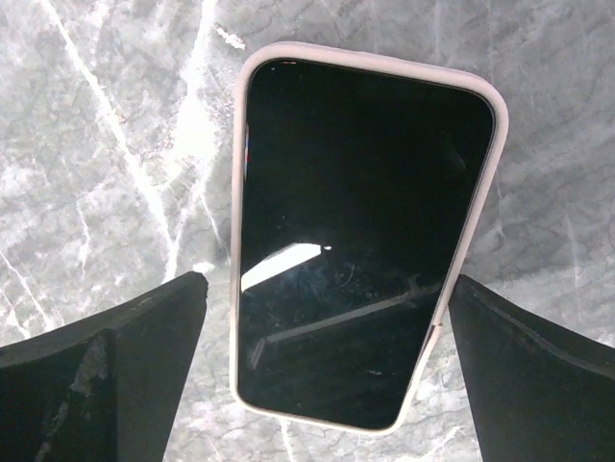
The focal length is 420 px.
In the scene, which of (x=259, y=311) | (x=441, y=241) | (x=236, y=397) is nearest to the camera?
(x=441, y=241)

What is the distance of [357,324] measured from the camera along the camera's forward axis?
151 mm

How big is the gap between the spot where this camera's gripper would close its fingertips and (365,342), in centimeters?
2.8

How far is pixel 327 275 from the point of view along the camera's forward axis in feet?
0.473

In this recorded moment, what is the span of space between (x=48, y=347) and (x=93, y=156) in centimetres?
8.5

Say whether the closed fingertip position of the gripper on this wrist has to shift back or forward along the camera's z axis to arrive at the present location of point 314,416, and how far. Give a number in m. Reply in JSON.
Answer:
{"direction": "forward", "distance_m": 0.029}

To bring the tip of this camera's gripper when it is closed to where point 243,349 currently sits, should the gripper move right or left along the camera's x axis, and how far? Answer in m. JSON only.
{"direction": "left", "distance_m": 0.032}

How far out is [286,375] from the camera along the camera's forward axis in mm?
170

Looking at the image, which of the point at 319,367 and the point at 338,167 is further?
the point at 319,367

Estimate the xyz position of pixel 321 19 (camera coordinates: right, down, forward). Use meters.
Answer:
(0.004, -0.058, 0.114)

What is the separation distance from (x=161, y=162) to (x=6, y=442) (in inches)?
3.80

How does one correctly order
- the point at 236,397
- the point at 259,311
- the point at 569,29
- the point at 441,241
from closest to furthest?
the point at 569,29 → the point at 441,241 → the point at 259,311 → the point at 236,397

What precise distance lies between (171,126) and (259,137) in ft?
0.111

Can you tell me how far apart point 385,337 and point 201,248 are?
77 millimetres

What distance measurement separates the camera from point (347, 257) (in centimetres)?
14.0

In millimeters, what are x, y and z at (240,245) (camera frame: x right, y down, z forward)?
(-23, 5, 146)

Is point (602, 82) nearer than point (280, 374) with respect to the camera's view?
Yes

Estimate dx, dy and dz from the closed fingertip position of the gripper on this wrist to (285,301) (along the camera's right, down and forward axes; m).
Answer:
(-0.014, 0.008, 0.003)

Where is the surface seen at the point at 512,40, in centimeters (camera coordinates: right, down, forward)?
(5.5, -5.1, 10.7)

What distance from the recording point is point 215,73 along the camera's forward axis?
5.01 inches

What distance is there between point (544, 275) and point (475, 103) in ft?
0.228

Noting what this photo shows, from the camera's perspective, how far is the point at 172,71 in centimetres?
13.0

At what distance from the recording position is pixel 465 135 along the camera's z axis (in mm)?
114

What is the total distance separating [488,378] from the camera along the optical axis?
0.104m

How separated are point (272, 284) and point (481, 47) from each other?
0.100 m

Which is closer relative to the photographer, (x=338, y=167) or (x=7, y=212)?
(x=338, y=167)

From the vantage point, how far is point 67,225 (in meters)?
0.168
